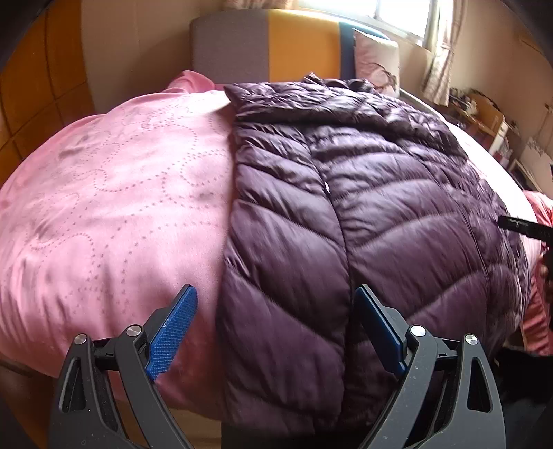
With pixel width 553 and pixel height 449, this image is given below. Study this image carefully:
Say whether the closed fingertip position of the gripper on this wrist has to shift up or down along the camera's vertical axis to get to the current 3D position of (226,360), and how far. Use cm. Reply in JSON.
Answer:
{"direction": "down", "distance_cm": 3.0}

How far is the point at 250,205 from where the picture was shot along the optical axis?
0.470ft

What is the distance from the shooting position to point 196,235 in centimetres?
14.9

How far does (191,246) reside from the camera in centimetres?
14.1

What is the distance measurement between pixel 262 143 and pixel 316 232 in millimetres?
116

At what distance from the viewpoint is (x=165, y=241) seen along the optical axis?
14.2cm

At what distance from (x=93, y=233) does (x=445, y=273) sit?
0.285m

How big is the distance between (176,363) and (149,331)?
0.042m

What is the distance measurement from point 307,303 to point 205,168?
0.541 feet

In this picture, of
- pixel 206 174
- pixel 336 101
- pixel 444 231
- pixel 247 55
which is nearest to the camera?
pixel 444 231

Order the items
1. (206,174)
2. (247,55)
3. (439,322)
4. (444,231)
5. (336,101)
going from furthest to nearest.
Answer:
(247,55), (336,101), (206,174), (444,231), (439,322)

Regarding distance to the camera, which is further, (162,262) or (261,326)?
(162,262)

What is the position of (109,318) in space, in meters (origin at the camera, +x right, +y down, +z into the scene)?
(-0.112, 0.058, 0.101)

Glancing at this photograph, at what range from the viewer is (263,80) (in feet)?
2.707

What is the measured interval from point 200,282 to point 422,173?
22.8 centimetres

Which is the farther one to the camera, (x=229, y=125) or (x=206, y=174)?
(x=229, y=125)

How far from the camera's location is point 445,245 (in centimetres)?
12.3

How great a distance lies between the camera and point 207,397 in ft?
0.284

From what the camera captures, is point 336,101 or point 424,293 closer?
point 424,293

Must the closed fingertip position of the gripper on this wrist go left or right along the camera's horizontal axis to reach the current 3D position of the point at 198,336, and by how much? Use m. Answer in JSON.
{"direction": "left", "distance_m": 0.044}

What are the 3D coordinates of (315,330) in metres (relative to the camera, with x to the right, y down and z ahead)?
(0.019, 0.050, 0.100)

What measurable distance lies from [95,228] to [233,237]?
5.72 inches

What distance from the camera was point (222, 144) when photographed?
238mm

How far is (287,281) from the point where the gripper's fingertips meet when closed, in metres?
0.021

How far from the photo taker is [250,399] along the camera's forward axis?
8.2cm

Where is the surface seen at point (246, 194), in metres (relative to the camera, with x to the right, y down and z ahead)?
(-0.022, -0.027, 0.150)

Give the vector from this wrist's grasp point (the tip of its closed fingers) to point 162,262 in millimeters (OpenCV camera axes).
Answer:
(-79, -14, 0)
